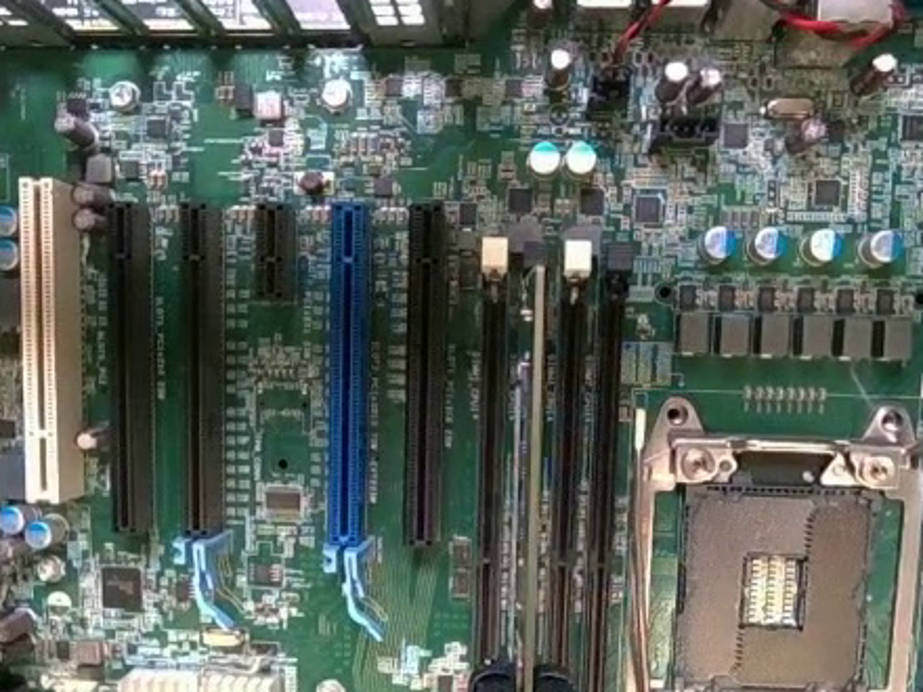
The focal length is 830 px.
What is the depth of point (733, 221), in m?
0.216
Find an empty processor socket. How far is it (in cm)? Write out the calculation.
Location: (766, 567)
Edges: (683, 585), (863, 598)
Apparent size = sqrt((863 - 683)^2 + (598 - 585)^2) = 180 px
Real size ≈ 4.8 cm
Depth = focal length * real size / apparent size = 830 * 4.8 / 180 = 22.1 cm
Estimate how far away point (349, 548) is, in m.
0.221
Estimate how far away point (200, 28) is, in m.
0.211
